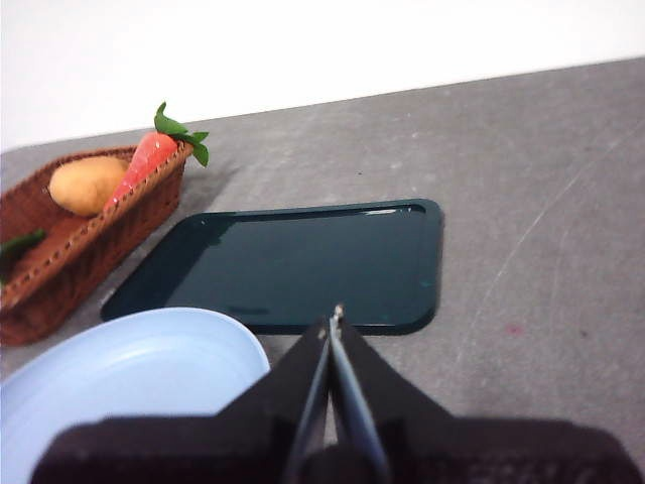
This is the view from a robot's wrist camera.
does the dark tray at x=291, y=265 fall within 20 cm of gripper tips
Answer yes or no.
Answer: No.
My fingers vs the blue plate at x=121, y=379: how far apart, left to right? Report lengths in cm. Roughly is fine. Number only. Count left as positive.
Answer: 14
How far does the blue plate lie from the point of view of this shot? Report lengths in cm. Roughly is fine. Number only.
Answer: 31
